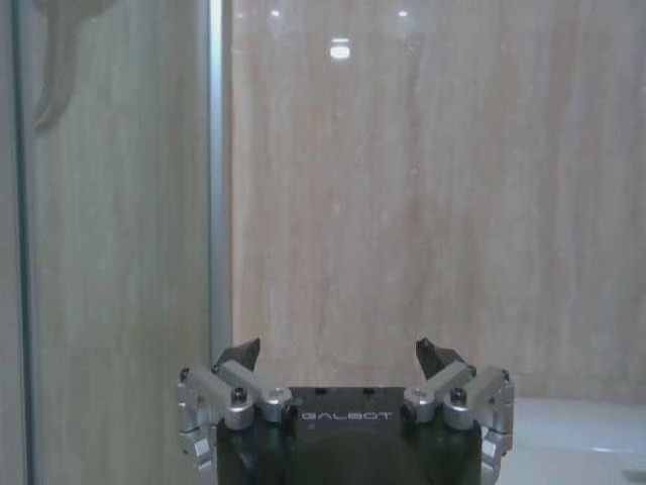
Relative to the camera, the surface at (326, 233) sits at a depth of 26.0 inches.
Relative to the camera, the surface at (538, 457) sits at a depth of 16.9 inches.
Relative to the camera, the surface at (494, 256) sits at a depth of 24.8 inches.
Relative to the camera, the surface at (598, 126) sits at a depth of 23.9 inches.
Relative to the camera, the surface at (236, 225) sits at a depth of 27.2 inches.
